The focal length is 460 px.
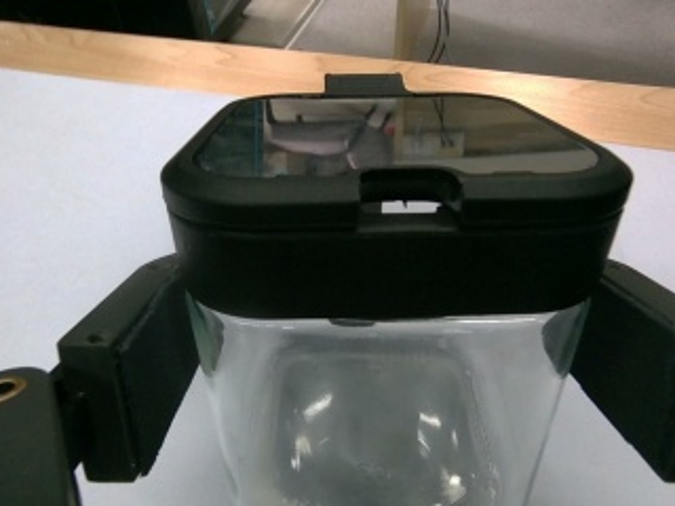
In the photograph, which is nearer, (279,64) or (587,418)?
(587,418)

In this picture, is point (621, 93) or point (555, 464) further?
point (621, 93)

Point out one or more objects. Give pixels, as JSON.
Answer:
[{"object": "black square lid", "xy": [397, 199]}, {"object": "clear glass jar", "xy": [391, 420]}]

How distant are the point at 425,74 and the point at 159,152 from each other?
0.187m

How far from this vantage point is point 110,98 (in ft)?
0.892

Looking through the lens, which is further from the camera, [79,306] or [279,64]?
[279,64]

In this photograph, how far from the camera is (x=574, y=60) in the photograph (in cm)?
143.8

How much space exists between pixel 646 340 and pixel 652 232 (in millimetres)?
148

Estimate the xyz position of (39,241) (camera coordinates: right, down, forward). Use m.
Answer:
(-0.131, -0.005, 0.202)

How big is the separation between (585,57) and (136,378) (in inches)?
68.04

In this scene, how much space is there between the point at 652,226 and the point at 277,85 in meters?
0.234

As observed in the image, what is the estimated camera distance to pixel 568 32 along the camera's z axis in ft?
5.063

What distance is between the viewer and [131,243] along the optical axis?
0.653 ft

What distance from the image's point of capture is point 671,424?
2.71 inches

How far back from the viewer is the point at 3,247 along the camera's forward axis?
200 millimetres

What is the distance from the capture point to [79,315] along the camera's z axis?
0.176 meters

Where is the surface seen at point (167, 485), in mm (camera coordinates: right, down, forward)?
(-51, 70, 137)

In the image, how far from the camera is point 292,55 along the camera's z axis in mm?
333
